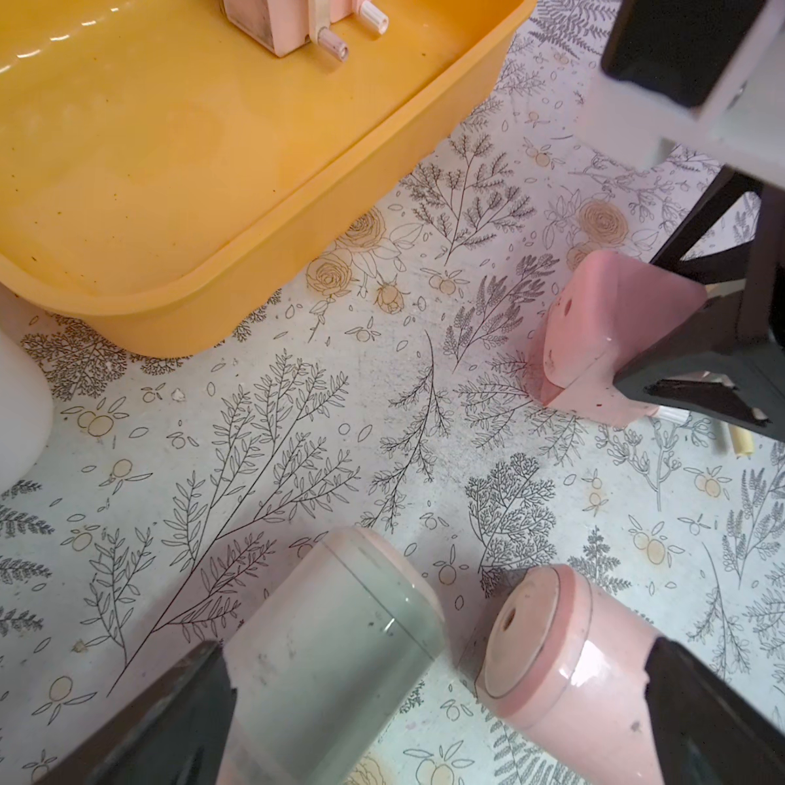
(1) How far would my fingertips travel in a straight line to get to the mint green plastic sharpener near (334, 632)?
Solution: About 5 cm straight-line.
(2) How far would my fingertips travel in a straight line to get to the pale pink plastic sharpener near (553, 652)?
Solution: About 6 cm straight-line.
